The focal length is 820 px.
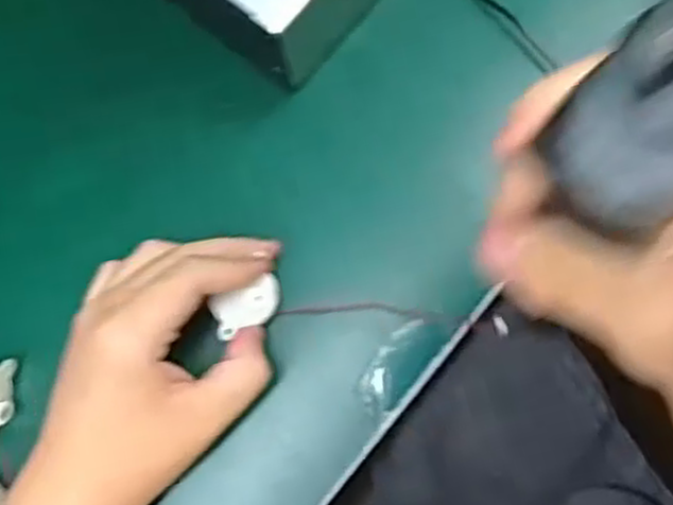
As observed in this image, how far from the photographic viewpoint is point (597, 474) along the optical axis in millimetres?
556

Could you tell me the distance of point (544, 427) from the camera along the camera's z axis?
565 mm

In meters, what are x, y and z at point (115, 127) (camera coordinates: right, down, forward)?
(-0.133, -0.076, 0.488)

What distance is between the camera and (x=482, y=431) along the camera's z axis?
56.8 centimetres

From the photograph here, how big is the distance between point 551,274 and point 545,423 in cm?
34.4

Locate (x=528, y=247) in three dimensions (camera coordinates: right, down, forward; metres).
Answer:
(0.058, -0.002, 0.249)

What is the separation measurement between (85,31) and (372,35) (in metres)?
0.178

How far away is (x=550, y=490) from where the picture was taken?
1.812ft

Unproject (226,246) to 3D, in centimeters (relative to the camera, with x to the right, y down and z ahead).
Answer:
(-5.4, -0.4, 40.6)

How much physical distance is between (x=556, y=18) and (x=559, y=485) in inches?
11.81

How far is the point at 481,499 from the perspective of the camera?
21.89 inches

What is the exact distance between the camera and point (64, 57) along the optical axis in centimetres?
48.8

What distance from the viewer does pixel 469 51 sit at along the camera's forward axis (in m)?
0.450

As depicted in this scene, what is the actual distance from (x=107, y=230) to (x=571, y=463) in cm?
33.3

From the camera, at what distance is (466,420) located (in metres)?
0.572

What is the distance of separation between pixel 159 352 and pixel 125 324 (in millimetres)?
20

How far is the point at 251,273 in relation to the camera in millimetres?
400
